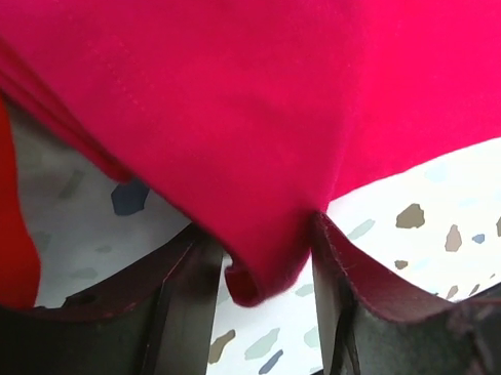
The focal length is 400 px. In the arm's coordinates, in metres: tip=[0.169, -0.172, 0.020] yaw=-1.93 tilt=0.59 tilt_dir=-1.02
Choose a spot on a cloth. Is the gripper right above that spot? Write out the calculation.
Cloth: at (236, 55)
Where the gripper would land: (265, 217)
Offset right in the image: about -0.007 m
Offset up in the image: about 0.058 m
Image right, in the arm's axes = (cos(yaw), sin(yaw)) = (cos(-1.93), sin(-1.93)) = (-0.352, -0.936)
Image up, in the arm's axes = (-sin(yaw), cos(yaw)) = (0.936, -0.352)
Move = offset right * image right + offset up * image up = -0.007 * (-0.352, -0.936) + 0.058 * (0.936, -0.352) = (0.057, -0.014) m
New position = tip + move = (0.169, -0.172) + (0.057, -0.014) = (0.226, -0.186) m
Length of the move = sqrt(0.057^2 + (-0.014)^2) = 0.059 m
Lined up (within 0.02 m)? 0.059 >= 0.02, so no
